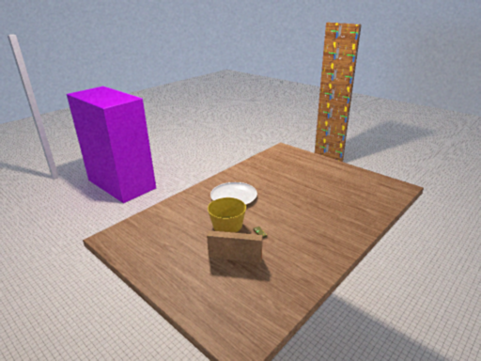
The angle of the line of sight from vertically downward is 61 deg.
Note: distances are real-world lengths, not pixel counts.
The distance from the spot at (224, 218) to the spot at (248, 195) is 0.28 m.
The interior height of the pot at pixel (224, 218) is 0.07 m.
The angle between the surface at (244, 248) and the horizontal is 90 deg.
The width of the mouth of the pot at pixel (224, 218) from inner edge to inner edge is 0.13 m.
